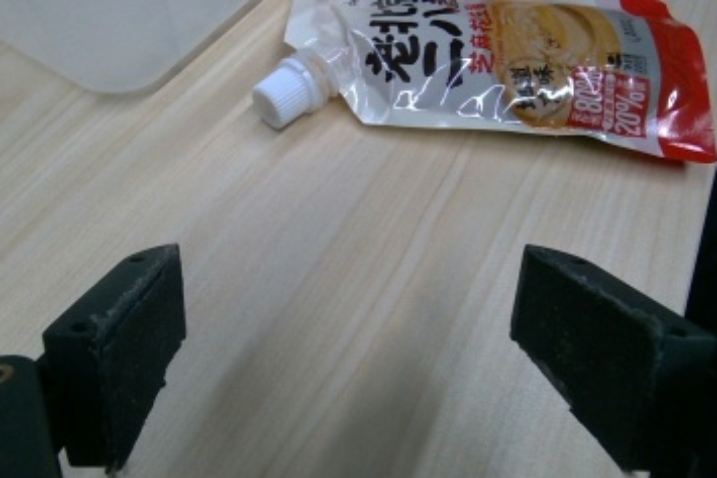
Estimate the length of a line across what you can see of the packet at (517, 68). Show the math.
Actual size ~ 15.0 cm
Opposite edges: (297, 51), (705, 83)
Apparent size = sqrt((705 - 297)**2 + (83 - 51)**2) = 409 px
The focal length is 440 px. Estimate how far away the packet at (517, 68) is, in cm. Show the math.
Distance = focal length * actual size / apparent size = 440 * 15.0 / 409 = 16.1 cm
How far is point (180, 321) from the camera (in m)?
0.094
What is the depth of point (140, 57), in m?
0.153
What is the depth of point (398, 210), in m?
0.148
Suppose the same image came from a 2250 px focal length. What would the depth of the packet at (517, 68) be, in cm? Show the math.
Distance = focal length * actual size / apparent size = 2250 * 15.0 / 409 = 82.5 cm
